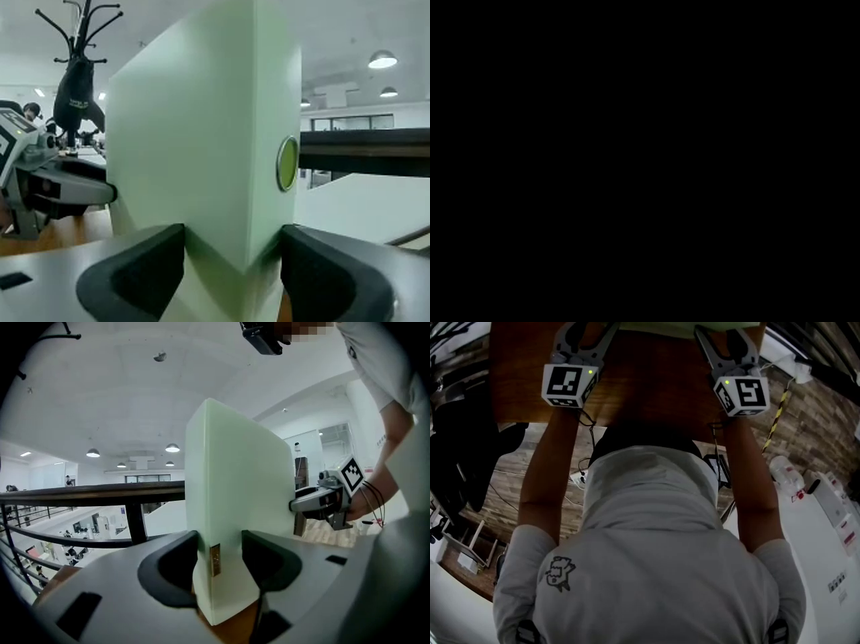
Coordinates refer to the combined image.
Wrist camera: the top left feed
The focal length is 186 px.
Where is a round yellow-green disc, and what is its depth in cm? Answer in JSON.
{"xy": [288, 163], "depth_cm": 10.2}
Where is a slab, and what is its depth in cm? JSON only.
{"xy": [203, 154], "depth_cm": 10.0}
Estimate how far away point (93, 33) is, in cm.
60.6
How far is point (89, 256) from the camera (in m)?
0.058
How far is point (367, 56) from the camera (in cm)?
396.2
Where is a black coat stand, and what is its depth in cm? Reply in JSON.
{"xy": [81, 57], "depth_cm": 57.4}
